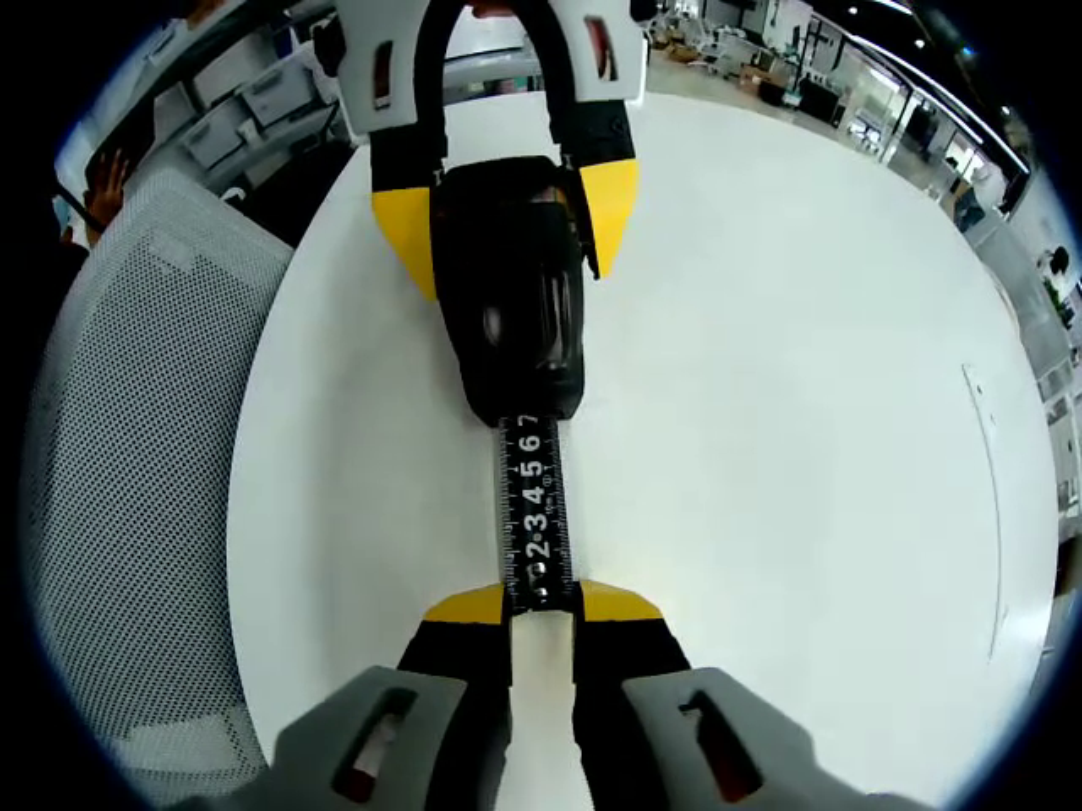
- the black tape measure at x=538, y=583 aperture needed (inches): 0.9
